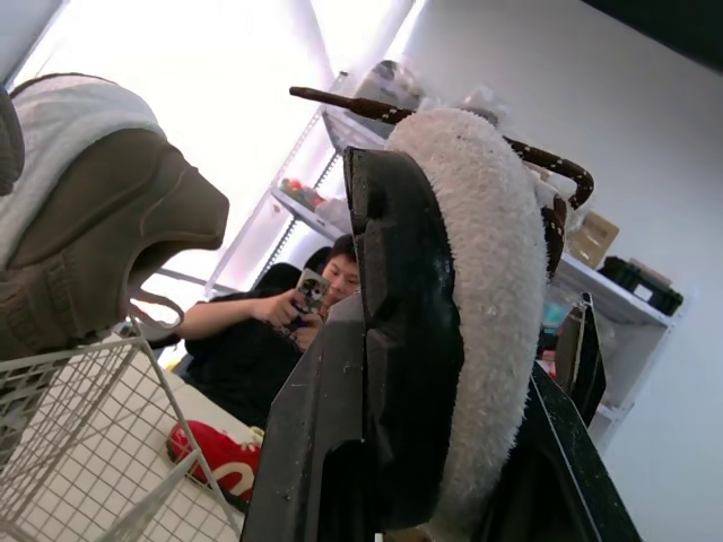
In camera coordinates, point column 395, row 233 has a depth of 6 centimeters.
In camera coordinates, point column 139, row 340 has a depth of 28 centimeters.
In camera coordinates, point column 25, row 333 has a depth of 21 centimeters.
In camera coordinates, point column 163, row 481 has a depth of 28 centimeters.
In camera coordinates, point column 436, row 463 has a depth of 6 centimeters.
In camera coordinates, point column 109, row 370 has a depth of 29 centimeters.
